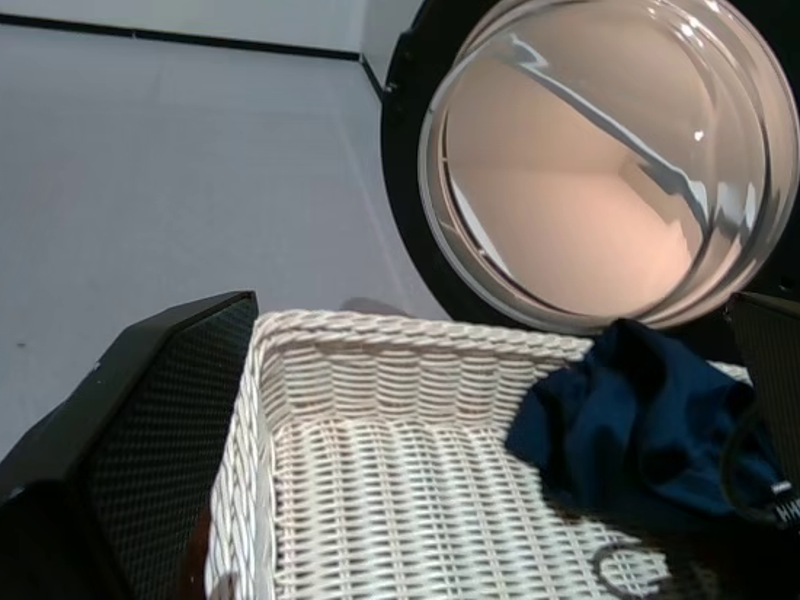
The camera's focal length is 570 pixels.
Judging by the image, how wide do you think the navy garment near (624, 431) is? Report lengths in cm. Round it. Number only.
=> 11
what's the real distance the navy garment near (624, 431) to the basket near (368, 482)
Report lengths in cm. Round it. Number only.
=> 14
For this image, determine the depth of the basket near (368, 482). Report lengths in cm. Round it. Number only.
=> 30
